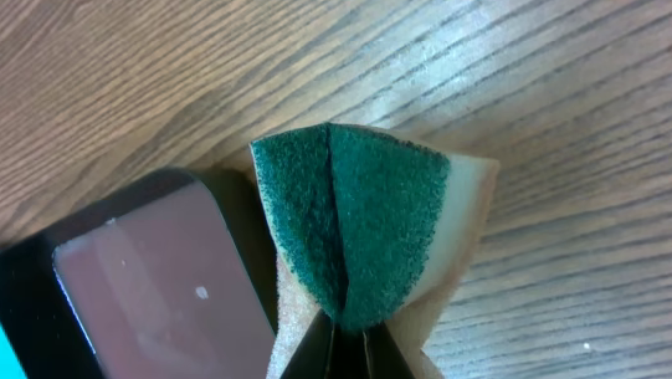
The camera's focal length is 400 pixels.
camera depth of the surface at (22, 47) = 258 millimetres.
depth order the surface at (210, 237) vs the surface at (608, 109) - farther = The surface at (210, 237).
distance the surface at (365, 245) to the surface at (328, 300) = 13 millimetres.
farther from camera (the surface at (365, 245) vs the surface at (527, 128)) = The surface at (527, 128).
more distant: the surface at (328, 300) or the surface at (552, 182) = The surface at (552, 182).
